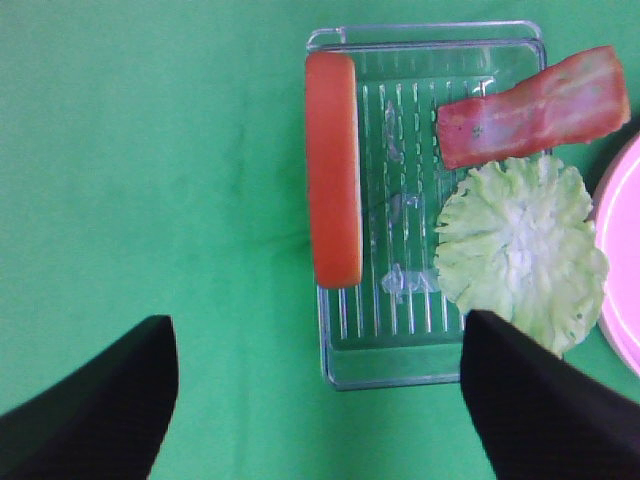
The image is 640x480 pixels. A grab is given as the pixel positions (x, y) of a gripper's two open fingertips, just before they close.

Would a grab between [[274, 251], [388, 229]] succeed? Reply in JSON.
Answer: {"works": true}

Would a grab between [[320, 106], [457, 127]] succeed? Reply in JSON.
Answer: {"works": false, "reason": "finger_hits_object"}

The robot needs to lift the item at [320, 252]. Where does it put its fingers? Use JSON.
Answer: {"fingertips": [[277, 179], [376, 173]]}

